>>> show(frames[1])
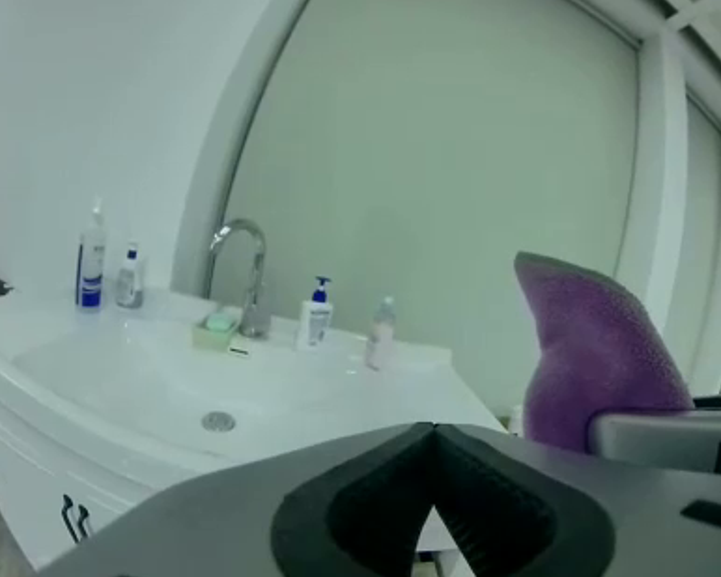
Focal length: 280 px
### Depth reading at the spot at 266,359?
0.602 meters

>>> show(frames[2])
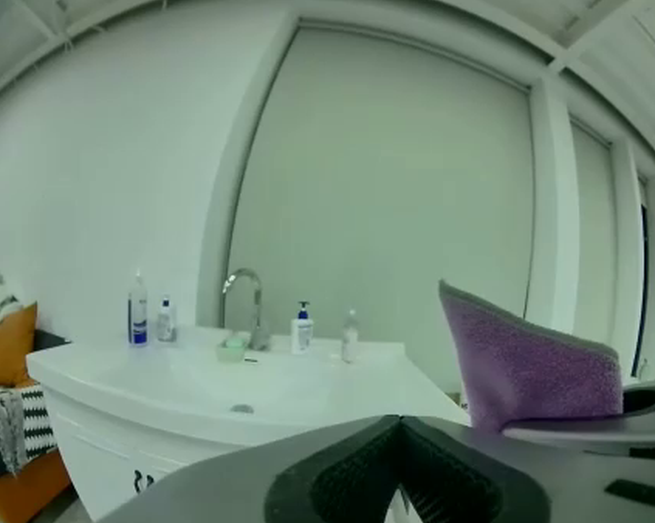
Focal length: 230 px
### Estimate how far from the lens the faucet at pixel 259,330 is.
0.722 meters

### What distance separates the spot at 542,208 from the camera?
0.932 meters

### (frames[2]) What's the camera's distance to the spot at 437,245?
0.986 meters

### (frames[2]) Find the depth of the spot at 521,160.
1.025 meters

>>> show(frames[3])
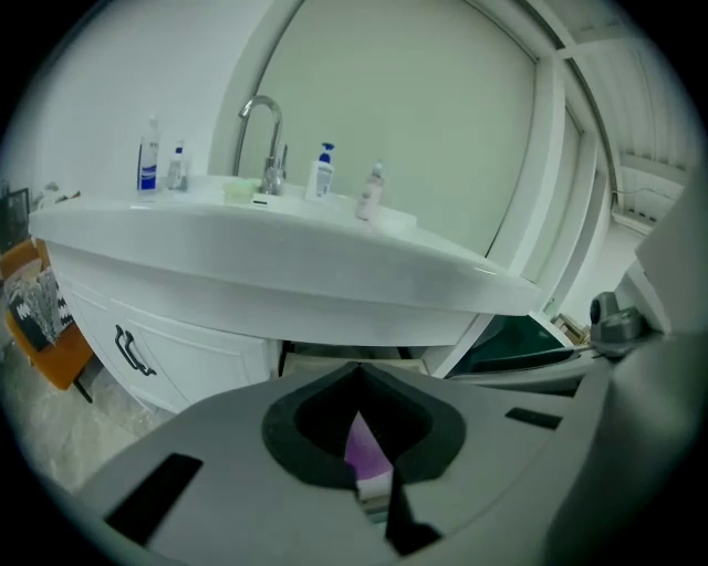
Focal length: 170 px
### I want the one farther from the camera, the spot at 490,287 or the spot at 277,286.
the spot at 490,287

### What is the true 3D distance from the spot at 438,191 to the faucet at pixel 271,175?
0.735 meters

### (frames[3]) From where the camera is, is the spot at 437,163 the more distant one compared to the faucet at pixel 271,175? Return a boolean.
true

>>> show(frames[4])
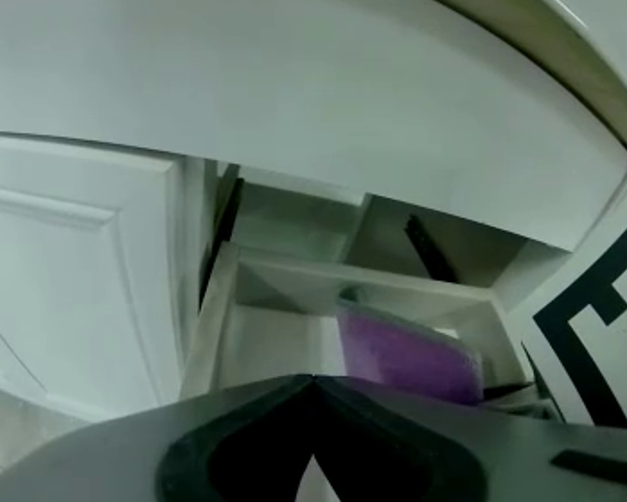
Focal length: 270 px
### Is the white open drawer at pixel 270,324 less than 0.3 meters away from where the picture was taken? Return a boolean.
true

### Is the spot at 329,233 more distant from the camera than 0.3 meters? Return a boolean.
true

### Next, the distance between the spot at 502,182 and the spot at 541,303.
0.152 meters

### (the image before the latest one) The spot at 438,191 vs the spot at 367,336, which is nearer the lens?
the spot at 367,336

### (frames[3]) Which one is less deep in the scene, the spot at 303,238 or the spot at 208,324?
the spot at 303,238

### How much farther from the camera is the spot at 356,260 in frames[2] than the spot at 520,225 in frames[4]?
0.840 meters

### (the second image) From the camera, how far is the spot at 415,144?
1.041 meters

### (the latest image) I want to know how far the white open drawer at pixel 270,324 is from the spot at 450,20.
0.211 meters

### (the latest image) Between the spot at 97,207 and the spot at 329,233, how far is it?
0.569 meters

